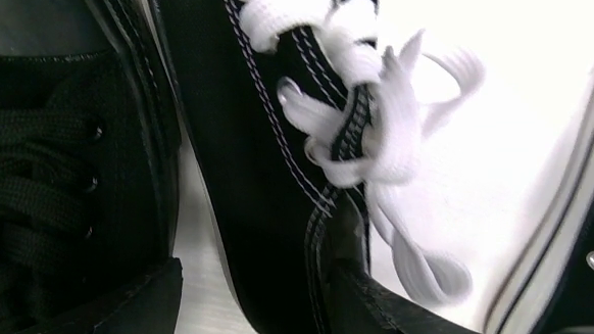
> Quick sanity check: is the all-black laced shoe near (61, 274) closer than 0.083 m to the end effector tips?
Yes
